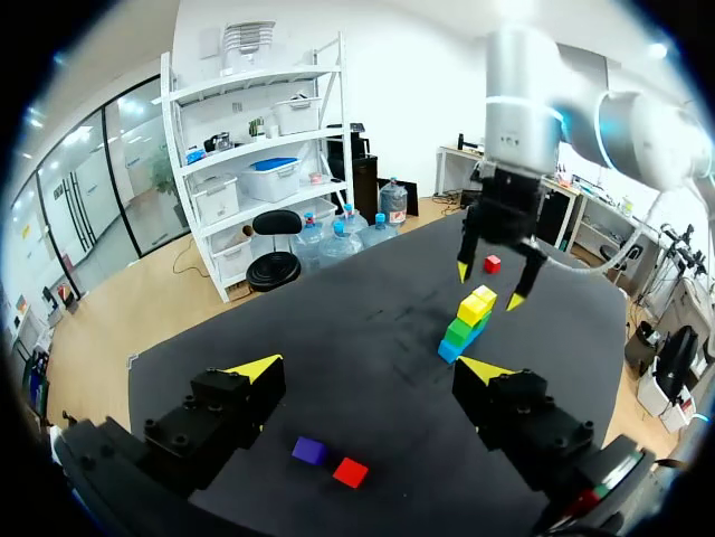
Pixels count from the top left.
The z-distance from the camera to the purple cube at (x=310, y=451) is 21 centimeters.
The z-distance from the camera to the red cube at (x=350, y=471) is 19 centimeters.
The z-distance from the camera to pixel (x=354, y=91) is 167 centimeters.
The z-distance from the camera to pixel (x=417, y=378) is 32 centimeters.
The z-distance from the camera to pixel (x=463, y=208) is 253 centimeters.
The z-distance from the camera to pixel (x=380, y=75) is 167 centimeters.
Of pixel (x=326, y=161) and pixel (x=428, y=178), the one with the larger depth is pixel (x=428, y=178).
